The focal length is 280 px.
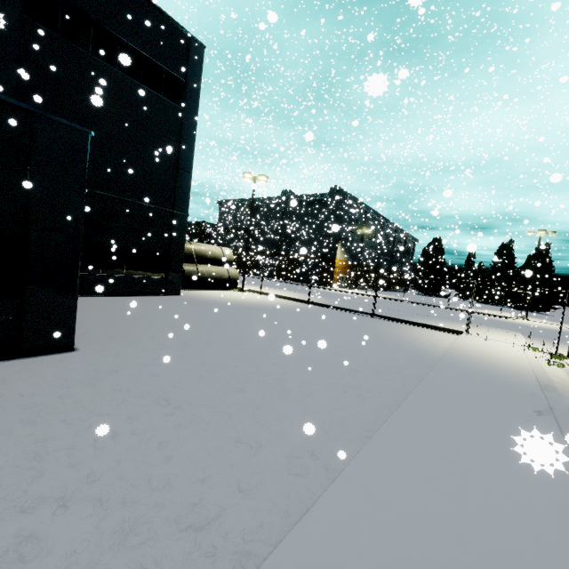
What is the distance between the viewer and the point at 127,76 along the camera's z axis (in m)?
14.1

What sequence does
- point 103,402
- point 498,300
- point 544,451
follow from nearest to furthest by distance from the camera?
point 544,451 < point 103,402 < point 498,300

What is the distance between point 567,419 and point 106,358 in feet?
32.5

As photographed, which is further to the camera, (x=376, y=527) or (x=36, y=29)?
(x=36, y=29)

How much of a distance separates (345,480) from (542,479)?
2790mm

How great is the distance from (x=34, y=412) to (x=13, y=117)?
5.60 metres

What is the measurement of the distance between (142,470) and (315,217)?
4914 cm

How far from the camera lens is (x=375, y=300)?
18.4m

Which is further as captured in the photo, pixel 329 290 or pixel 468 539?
pixel 329 290

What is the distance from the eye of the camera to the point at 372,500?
10.1 ft

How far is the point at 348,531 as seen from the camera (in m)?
2.67

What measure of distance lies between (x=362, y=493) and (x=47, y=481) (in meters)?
3.39

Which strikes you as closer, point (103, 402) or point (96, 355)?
point (103, 402)

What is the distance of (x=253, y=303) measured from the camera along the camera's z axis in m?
18.5

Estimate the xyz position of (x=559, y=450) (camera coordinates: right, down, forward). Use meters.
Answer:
(1.06, 0.64, 1.10)

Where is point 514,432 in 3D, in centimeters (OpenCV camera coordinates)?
(404, 260, 500)

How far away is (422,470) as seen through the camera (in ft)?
12.1

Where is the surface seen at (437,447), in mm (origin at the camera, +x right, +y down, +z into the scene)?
(2291, 2437, 4250)

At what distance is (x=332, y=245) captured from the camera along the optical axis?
4716cm

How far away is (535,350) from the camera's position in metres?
13.5

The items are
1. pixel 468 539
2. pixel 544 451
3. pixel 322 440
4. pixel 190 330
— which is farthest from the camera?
pixel 190 330

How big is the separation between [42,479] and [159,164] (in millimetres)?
16299

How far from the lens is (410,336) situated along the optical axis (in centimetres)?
1370
